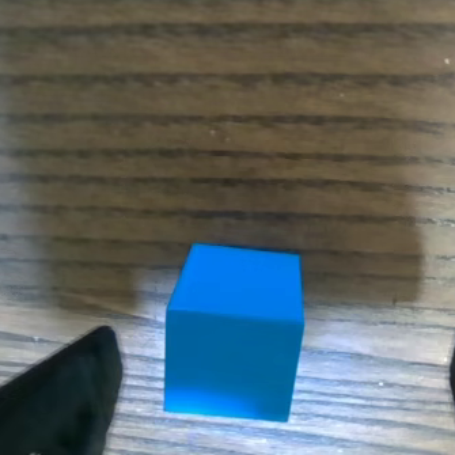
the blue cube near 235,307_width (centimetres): 2.5
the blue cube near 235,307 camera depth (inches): 3.4
